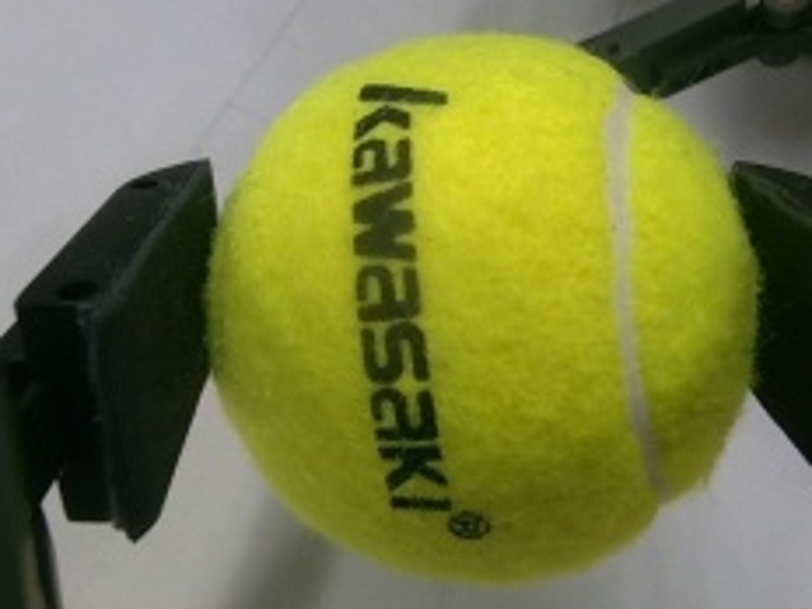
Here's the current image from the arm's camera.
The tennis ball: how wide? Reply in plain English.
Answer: I'd say 5.4 cm.
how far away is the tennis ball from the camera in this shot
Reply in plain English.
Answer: Close to 6.2 cm.
